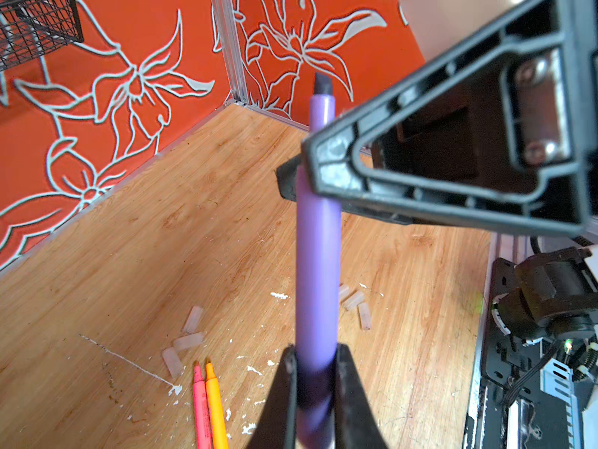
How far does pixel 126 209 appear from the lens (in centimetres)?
51.9

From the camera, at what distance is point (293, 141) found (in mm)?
627

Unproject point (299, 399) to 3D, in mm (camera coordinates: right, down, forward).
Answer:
(0, 52, 82)

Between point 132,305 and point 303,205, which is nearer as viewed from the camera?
point 303,205

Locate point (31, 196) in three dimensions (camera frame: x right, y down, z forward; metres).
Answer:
(-0.469, -0.046, 0.466)

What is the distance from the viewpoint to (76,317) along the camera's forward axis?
406mm

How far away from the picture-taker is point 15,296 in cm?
42.8

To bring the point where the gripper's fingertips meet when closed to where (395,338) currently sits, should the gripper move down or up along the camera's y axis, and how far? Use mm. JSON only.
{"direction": "down", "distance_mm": 111}

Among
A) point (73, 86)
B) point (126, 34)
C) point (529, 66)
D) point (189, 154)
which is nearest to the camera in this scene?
point (529, 66)

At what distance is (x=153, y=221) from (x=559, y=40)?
0.564 m

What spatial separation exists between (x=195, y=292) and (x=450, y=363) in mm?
400

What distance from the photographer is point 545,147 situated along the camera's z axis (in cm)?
6.8

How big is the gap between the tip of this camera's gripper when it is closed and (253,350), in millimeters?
311

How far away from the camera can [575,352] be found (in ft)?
1.167

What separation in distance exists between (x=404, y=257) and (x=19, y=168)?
668 millimetres

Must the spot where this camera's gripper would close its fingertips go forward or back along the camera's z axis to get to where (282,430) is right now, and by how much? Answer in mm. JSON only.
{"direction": "back", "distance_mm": 36}

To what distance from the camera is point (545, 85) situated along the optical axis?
66 millimetres

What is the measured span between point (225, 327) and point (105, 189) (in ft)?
1.355

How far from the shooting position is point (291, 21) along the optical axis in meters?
0.558

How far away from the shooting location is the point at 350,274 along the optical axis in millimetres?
432

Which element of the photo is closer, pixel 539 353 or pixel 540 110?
pixel 540 110

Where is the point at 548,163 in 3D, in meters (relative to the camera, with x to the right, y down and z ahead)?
(0.073, -0.016, 0.069)

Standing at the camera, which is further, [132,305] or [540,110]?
[132,305]

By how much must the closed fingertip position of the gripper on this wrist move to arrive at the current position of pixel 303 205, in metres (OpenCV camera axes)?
(-0.003, -0.053, -0.018)

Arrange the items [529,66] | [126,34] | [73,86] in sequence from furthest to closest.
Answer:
[126,34] > [73,86] > [529,66]

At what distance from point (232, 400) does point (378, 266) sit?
0.944 feet
